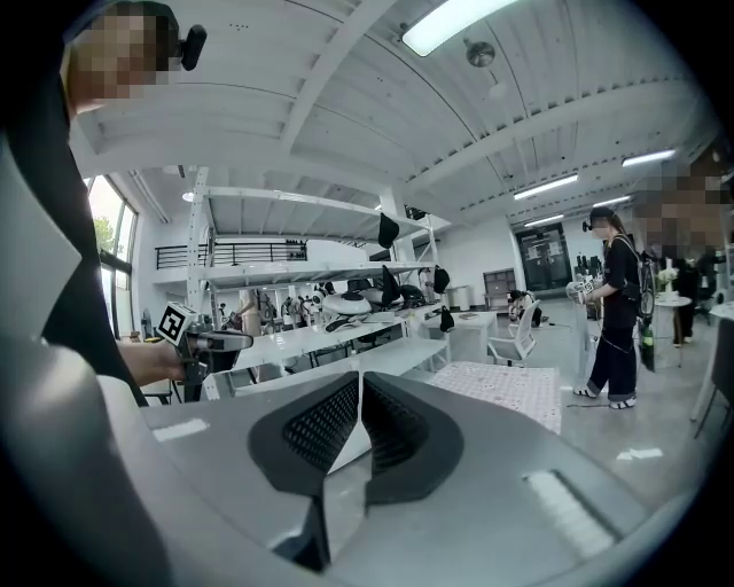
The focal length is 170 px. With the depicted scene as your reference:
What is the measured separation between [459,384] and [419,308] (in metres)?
0.730

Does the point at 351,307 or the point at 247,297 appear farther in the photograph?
the point at 247,297

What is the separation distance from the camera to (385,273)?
1179 mm

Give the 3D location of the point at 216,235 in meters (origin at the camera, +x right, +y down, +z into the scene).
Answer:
(-1.141, -0.397, 1.035)

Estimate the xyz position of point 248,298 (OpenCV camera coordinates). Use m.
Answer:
(-1.255, 0.111, 1.619)

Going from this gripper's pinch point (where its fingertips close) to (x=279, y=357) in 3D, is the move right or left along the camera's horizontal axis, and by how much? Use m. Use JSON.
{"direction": "left", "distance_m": 0.414}

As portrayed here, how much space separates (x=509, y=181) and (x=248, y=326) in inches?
176.67

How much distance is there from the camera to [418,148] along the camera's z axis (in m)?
1.752

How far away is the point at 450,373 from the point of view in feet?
3.151

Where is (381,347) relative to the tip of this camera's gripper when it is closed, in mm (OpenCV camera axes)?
(155, 588, 1688)

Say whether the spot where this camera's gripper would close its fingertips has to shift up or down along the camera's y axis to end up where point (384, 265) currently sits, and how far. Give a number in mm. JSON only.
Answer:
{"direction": "up", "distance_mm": 215}

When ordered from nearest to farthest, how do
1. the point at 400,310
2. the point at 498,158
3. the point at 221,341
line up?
the point at 221,341 → the point at 400,310 → the point at 498,158

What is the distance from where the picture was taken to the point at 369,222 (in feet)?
4.711

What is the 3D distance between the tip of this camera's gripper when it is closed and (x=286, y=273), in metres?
0.833

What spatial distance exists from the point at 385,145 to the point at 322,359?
8.887 feet

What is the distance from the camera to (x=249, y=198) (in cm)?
74.2

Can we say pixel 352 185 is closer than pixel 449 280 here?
No

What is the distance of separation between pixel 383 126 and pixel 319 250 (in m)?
5.055

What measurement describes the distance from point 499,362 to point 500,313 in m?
3.017

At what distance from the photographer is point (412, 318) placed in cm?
135.0

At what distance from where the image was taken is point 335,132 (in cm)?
140.1

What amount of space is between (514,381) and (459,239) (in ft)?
15.634

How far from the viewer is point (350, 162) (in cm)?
182.6

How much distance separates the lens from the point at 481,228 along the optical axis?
414.6 cm

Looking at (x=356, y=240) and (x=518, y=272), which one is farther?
(x=518, y=272)

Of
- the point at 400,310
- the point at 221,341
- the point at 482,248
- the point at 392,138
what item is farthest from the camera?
the point at 482,248

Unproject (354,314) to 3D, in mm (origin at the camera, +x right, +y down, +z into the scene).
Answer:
(-88, 187, 1205)
